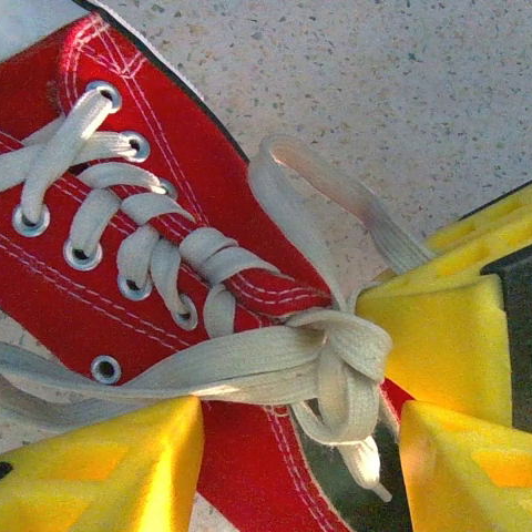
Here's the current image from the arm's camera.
1. Compared with the jaws, is the red canvas shoe on the left or the right? Reply in plain English.
Going by the photo, left.
2. right of the claw: the eyelet at (106, 371)? (Y/N)
N.
3. How much distance separates the camera from the eyelet at (106, 371)? Reply in plain English.
The camera is 4.4 inches from the eyelet at (106, 371).
4. Which direction, up or down in its own view, must the hand go to point right at the red canvas shoe? Reply in plain English.
Up, in its own frame.
5. Is the gripper going to be short of the red canvas shoe even after moving 2.7 inches in the direction it points? (Y/N)
N.
